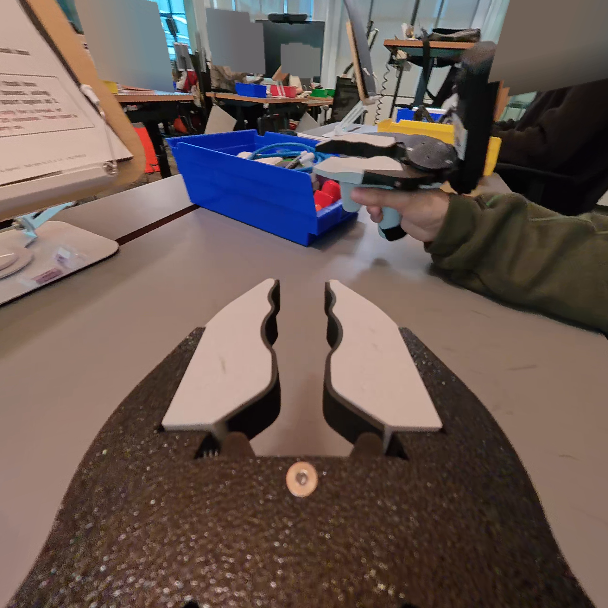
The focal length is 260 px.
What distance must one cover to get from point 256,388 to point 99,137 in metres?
0.35

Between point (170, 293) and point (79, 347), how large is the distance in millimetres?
91

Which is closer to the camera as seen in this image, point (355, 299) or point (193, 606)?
point (193, 606)

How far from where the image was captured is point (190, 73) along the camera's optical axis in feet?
12.53

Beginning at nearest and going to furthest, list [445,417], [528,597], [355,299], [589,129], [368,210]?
[528,597] → [445,417] → [355,299] → [368,210] → [589,129]

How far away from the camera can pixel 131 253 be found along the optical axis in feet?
1.11

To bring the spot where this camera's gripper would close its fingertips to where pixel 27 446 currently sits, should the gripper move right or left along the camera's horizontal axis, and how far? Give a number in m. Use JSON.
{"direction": "left", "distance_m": 0.174}

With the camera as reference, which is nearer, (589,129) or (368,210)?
(368,210)

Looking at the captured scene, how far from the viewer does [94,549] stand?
4.1 centimetres

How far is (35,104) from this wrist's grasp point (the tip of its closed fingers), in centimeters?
30.9

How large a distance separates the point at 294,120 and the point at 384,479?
4.96 metres

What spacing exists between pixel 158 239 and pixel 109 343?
0.650 ft

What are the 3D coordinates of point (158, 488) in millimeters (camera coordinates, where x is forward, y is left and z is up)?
(48, 27, -35)

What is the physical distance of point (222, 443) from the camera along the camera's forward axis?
64 millimetres

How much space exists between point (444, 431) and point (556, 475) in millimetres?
187

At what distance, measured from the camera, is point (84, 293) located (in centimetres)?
27.4

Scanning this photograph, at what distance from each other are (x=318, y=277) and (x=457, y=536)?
0.948 ft

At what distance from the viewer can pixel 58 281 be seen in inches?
11.22

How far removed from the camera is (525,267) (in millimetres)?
274

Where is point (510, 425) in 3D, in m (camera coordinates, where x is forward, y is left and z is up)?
(0.190, -0.154, -0.090)

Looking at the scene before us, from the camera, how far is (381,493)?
47mm

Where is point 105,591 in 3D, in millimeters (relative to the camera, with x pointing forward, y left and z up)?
(37, 29, -42)

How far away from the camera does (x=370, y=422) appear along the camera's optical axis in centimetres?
6.4

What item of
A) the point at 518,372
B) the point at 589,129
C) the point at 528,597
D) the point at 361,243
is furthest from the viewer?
the point at 589,129

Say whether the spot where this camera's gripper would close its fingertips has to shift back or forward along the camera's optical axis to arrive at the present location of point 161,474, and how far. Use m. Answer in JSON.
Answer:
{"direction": "back", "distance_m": 0.090}

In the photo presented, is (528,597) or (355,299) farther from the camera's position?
(355,299)

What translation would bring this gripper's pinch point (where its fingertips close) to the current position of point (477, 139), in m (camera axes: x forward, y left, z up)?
(0.103, -0.168, 0.148)
